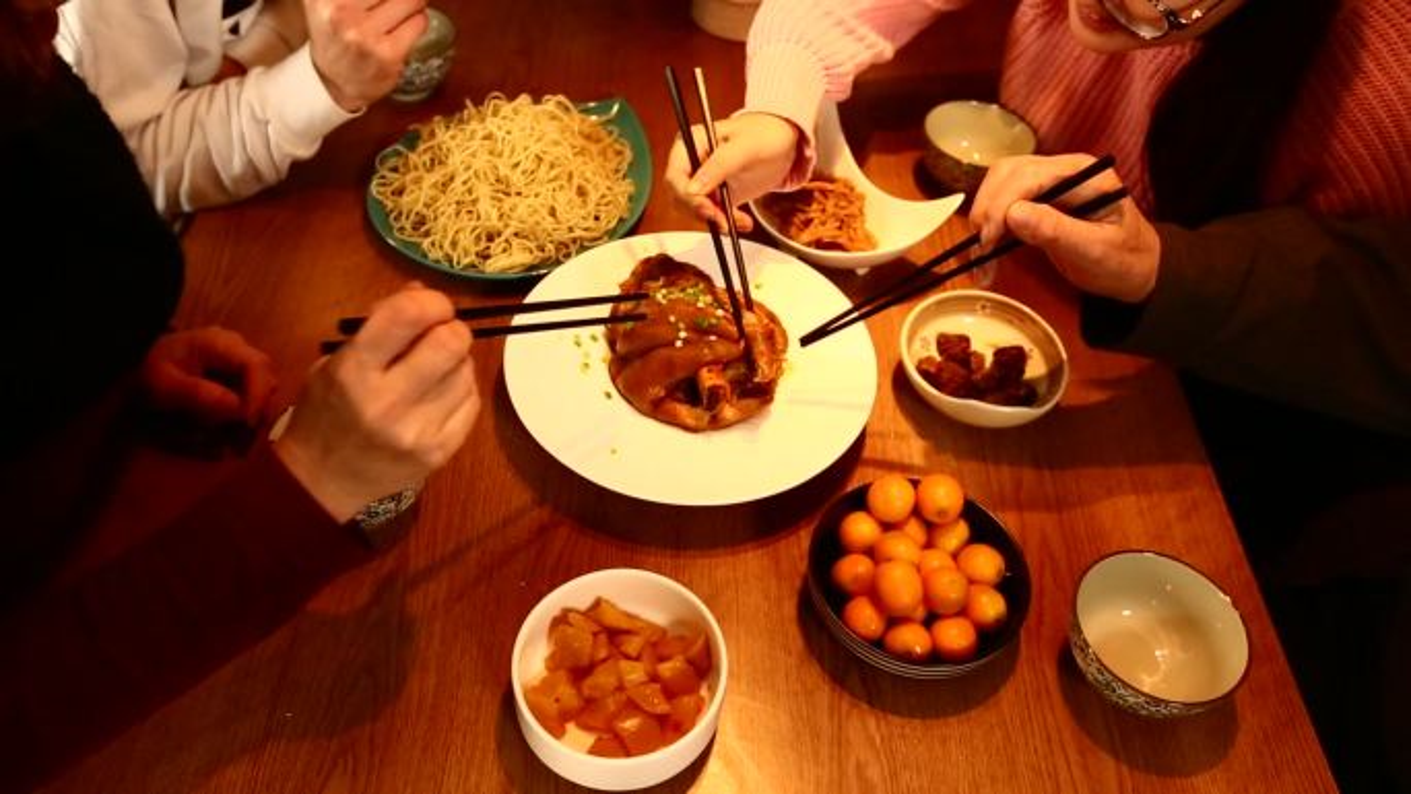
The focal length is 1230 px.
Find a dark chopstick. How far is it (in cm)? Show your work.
Pixel: (952, 271)
Edges: (799, 345), (1125, 188)
Span in pixels = sqrt((1125 - 799)^2 + (345 - 188)^2) = 362 px
Real span ≈ 23.0 cm
Distance from the camera = focal length * real span / span in pixels = 1230 * 23.0 / 362 = 78.1 cm
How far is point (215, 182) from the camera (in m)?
0.875
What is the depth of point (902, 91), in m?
1.051
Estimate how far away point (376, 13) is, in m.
0.857
